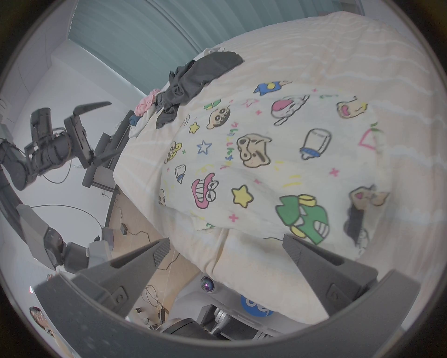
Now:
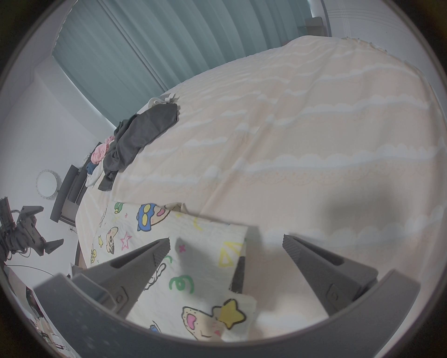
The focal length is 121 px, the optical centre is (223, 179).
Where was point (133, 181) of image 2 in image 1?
[209, 101]
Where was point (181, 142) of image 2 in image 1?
[260, 69]
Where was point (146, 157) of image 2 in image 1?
[219, 85]
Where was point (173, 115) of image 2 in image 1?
[237, 58]
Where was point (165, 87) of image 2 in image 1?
[199, 49]
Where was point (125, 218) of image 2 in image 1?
[232, 101]
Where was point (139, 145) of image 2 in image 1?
[206, 79]
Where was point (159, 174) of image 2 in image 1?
[247, 86]
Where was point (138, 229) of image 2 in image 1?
[262, 94]
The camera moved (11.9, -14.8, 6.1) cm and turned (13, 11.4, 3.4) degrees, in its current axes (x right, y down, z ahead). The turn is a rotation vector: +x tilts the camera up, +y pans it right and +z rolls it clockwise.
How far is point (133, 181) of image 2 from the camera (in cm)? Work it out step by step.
Same point in image 1: (209, 101)
Lens distortion: too large to triangulate
Depth ≈ 26.8 cm
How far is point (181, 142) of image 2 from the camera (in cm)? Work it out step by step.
Same point in image 1: (260, 69)
Lens distortion: too large to triangulate
Depth ≈ 25.2 cm
